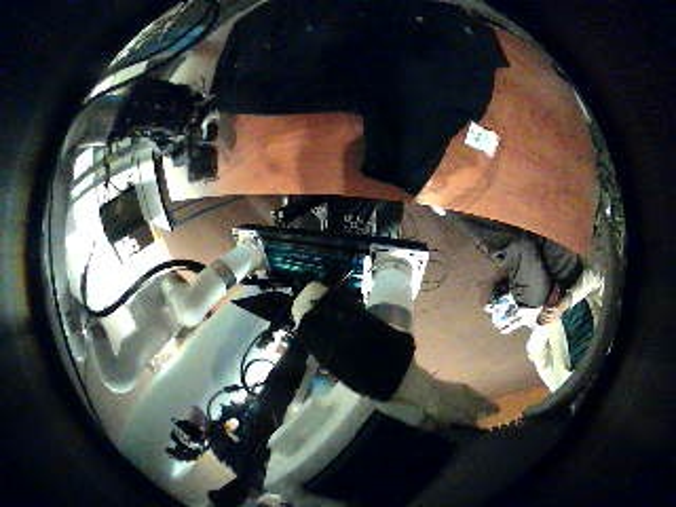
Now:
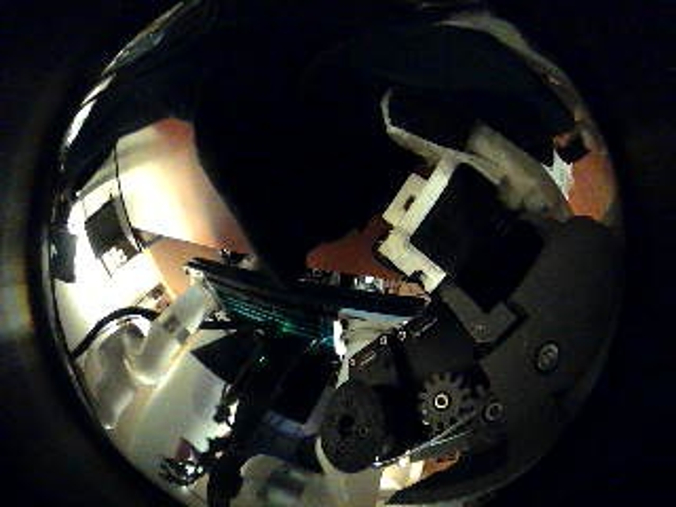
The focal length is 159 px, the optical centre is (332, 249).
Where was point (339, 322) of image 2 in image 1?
[369, 256]
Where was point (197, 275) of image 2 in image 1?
[249, 235]
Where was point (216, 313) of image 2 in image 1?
[256, 272]
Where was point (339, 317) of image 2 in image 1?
[369, 251]
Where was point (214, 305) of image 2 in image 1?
[259, 260]
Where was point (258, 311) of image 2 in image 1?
[298, 260]
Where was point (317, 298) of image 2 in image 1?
[355, 240]
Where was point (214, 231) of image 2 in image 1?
[302, 182]
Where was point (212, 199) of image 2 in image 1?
[308, 162]
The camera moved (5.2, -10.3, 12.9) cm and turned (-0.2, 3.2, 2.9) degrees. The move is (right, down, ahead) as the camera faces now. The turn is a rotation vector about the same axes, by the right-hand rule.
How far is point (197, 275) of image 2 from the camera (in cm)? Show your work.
In image 1: (249, 235)
Lens distortion: too large to triangulate
Depth by eye ≈ 33.5 cm
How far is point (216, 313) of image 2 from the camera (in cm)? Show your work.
In image 1: (256, 272)
Lens distortion: too large to triangulate
Depth by eye ≈ 39.5 cm
